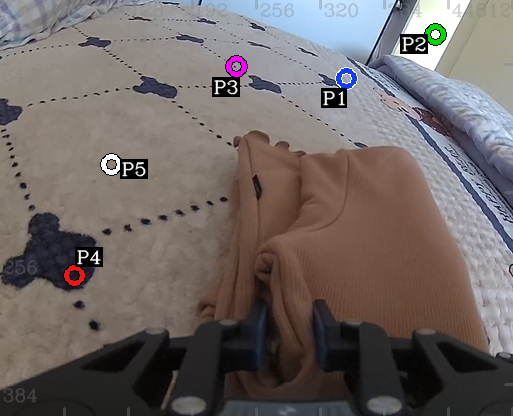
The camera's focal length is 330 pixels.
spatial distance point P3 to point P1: 305 mm
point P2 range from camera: 2307 mm
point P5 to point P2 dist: 3015 mm
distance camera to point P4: 168 mm
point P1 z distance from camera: 740 mm
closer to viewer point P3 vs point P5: point P5
